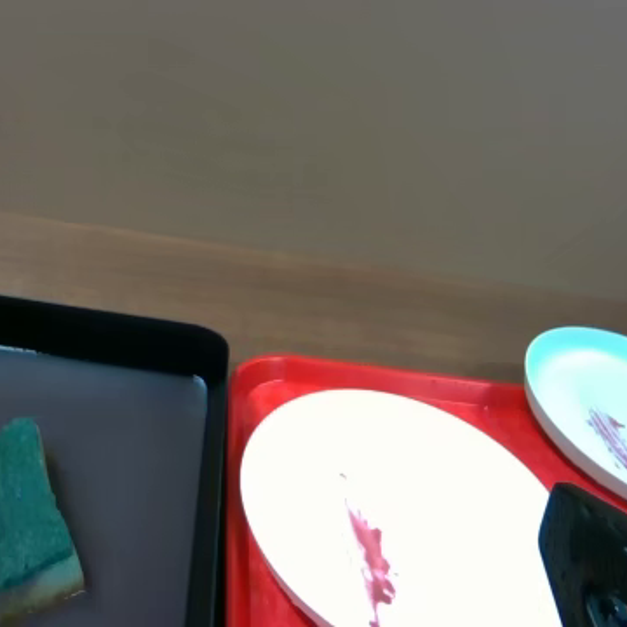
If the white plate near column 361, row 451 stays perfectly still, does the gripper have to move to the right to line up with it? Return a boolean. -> True
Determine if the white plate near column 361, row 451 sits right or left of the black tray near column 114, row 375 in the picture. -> Right.
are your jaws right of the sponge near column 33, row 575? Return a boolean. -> True
